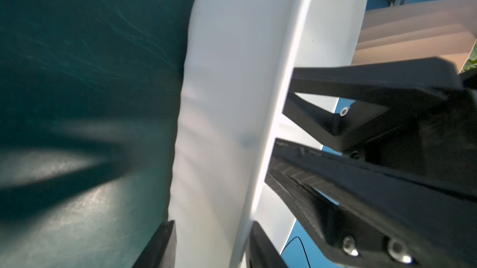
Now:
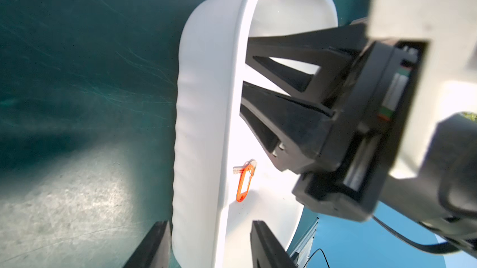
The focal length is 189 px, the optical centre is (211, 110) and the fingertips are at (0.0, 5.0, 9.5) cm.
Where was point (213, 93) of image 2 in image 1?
[242, 86]
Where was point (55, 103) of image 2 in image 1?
out of view
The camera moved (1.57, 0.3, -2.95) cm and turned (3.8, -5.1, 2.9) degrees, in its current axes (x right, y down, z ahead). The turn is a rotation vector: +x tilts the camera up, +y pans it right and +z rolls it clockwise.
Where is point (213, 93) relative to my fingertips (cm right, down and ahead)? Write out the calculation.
In image 1: (242, 86)
Lens distortion: small
With the camera's turn undone = (242, 86) rotated by (-3.8, 5.1, -2.9) degrees = (258, 96)
Disparity in x = 258 - 213 = 45 px
Pixels from centre = 258 - 211 = 47 px
Depth = (focal length * move right - pixels from centre * move ahead) / disparity = (189 * 1.57 - 47 * (-2.95)) / 45 = (296.73 - (-138.65)) / 45 = 435.38 / 45 = 9.7 cm
Right of the camera = (x - centre x) * depth / focal length = (213 - 211) * 9.7 / 189 = 0.1 cm
Down from the camera = (y - centre y) * depth / focal length = (93 - 110) * 9.7 / 189 = -0.9 cm
From the fingertips = (right, down, depth) - fingertips = (0.1, -0.9, 9.7) - (0.0, 5.0, 9.5) = (0.1, -5.9, 0.2) cm
Would the fingertips close on that exact spot? no
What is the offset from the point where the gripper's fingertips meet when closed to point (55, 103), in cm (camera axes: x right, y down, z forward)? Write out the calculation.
In image 1: out of view, so can't triangulate
Depth by eye ~ 9.5 cm
Right of the camera = (x - centre x) * depth / focal length = (55 - 211) * 9.5 / 189 = -7.8 cm
Down from the camera = (y - centre y) * depth / focal length = (103 - 110) * 9.5 / 189 = -0.4 cm
From the fingertips = (right, down, depth) - fingertips = (-7.8, -0.4, 9.5) - (0.0, 5.0, 9.5) = (-7.8, -5.4, 0.0) cm
Would the fingertips close on that exact spot? no
